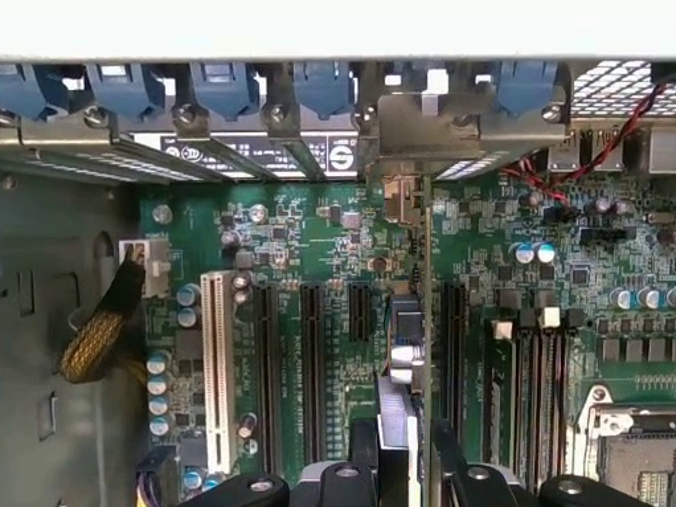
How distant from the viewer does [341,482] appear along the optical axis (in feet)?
0.33

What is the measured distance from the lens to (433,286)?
0.23 m

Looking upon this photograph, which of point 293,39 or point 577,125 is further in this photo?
point 577,125

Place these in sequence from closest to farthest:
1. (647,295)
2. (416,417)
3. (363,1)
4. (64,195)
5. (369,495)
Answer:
(363,1)
(369,495)
(416,417)
(64,195)
(647,295)

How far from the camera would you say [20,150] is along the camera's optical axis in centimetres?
12.5

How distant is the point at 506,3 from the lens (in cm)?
7.4

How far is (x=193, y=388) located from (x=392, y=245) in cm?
10.9

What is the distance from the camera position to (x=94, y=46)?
0.08 metres

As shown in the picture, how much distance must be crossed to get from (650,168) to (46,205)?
8.55 inches

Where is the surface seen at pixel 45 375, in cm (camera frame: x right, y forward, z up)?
(-9.7, 17.4, -4.0)

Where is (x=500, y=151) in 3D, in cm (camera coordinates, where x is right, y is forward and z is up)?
(4.1, 13.1, 2.6)

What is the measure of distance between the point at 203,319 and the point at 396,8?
17.0 centimetres

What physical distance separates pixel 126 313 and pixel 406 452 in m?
0.10

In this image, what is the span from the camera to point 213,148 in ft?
0.44

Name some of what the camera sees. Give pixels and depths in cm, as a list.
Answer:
- motherboard [322, 257]: 22.8 cm
- CPU socket [662, 456]: 22.5 cm
- gpu [401, 396]: 14.6 cm

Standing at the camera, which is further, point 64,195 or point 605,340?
point 605,340

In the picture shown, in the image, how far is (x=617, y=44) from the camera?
0.07 metres

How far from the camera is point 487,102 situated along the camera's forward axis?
115 mm
